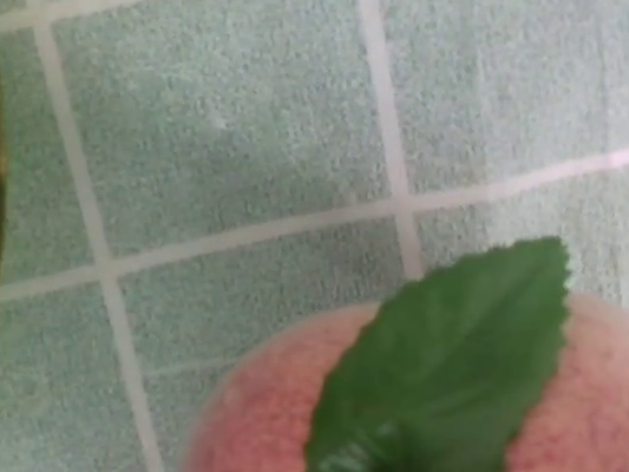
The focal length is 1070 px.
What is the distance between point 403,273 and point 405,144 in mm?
20

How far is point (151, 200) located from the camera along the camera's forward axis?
16.7cm

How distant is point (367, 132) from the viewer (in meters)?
0.17

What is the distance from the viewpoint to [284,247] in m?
0.17

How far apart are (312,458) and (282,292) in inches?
2.52

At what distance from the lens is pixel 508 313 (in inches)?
4.55

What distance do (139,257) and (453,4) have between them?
61 mm

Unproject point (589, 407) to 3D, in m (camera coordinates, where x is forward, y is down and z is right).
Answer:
(0.109, 0.017, 0.027)

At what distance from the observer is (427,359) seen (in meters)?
0.11

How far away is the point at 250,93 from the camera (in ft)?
0.54

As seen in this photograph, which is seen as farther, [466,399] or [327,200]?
[327,200]

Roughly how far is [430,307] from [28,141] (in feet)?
0.25

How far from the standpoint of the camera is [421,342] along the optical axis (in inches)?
4.45

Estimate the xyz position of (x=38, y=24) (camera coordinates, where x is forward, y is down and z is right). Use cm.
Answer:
(15.9, -3.2, -4.1)

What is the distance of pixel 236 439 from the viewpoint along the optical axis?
11.8cm

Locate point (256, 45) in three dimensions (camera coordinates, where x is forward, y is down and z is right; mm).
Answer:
(163, -28, -9)

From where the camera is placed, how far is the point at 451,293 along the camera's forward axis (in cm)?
11.7

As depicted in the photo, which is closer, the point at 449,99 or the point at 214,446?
the point at 214,446

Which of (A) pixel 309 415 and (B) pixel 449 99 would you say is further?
(B) pixel 449 99

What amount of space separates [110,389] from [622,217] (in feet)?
0.28
